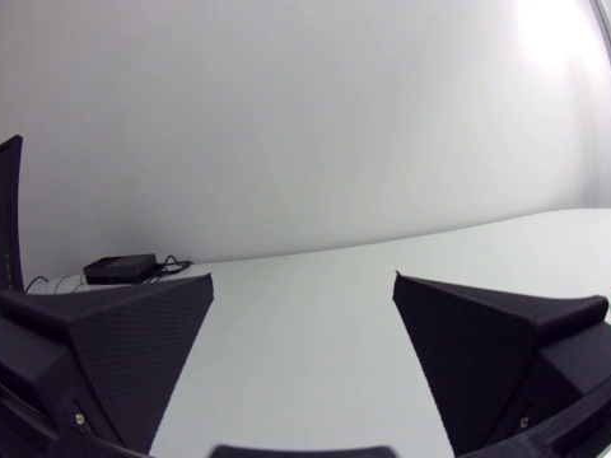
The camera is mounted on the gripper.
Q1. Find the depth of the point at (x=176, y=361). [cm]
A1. 7.8 centimeters or so.

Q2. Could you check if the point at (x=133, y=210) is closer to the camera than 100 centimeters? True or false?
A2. true

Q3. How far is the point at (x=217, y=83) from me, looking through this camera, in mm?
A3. Somewhere near 699 millimeters.

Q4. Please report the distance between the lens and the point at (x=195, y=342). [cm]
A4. It's about 42.3 centimeters away.

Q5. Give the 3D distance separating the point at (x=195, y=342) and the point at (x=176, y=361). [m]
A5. Best guess: 0.399 meters.

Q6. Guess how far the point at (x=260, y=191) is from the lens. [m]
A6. Maybe 0.776 meters.

